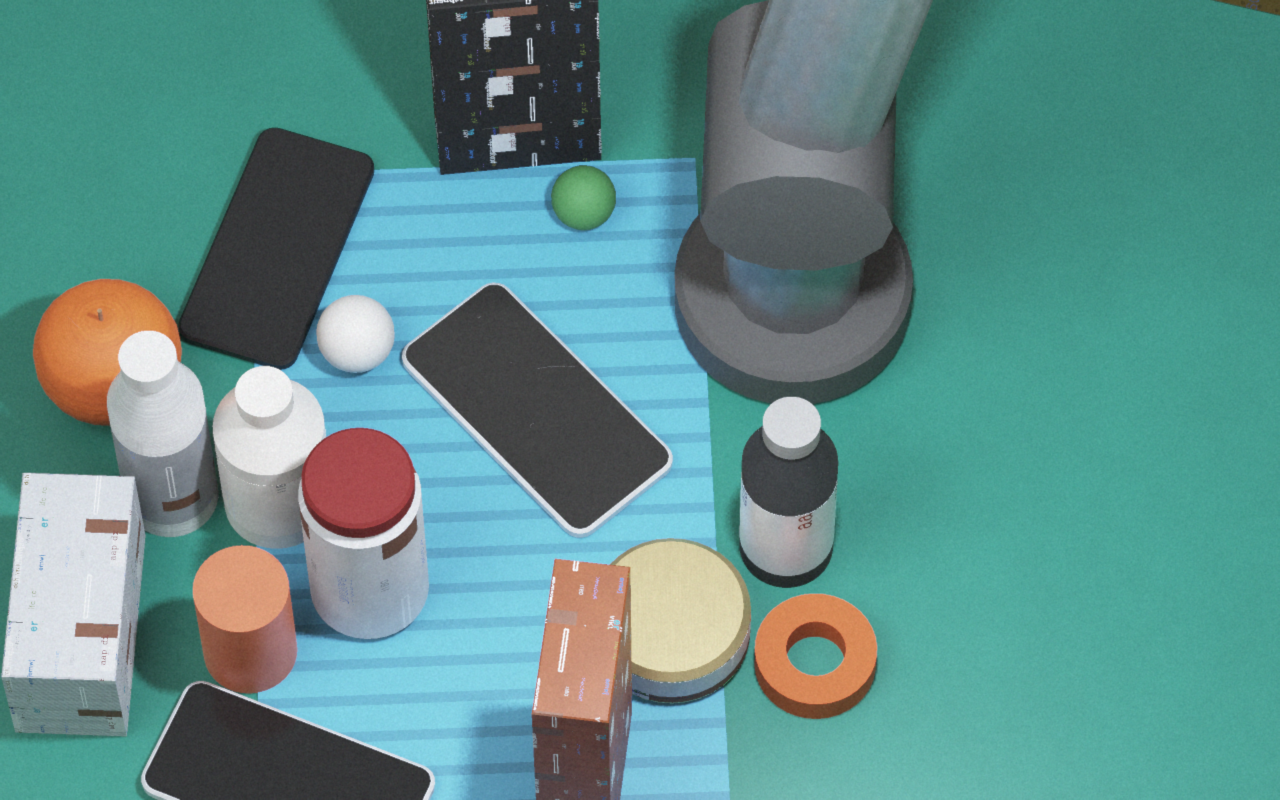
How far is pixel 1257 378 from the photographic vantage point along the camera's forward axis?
9.945 feet

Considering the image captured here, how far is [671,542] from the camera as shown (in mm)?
2945

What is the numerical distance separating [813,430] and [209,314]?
38.3cm

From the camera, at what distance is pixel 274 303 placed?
304.5 centimetres

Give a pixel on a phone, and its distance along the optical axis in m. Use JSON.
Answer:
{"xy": [276, 248], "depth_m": 3.061}

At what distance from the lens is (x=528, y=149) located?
121.12 inches

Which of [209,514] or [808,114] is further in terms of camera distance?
[209,514]

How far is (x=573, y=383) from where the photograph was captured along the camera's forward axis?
3.021 metres

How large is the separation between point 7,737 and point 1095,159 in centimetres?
69.1

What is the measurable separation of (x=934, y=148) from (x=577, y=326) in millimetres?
231

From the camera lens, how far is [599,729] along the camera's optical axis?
2748 millimetres

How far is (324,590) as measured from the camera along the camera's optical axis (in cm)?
291.7

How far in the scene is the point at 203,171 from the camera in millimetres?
3095

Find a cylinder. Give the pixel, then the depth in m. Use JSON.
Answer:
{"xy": [245, 619], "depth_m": 2.879}

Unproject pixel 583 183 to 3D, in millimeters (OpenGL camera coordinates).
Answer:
(-31, 120, -3047)

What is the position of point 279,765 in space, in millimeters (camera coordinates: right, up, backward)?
(-191, -193, -2915)

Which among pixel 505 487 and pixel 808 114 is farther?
pixel 505 487

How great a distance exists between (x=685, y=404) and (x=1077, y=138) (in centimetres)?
27.9
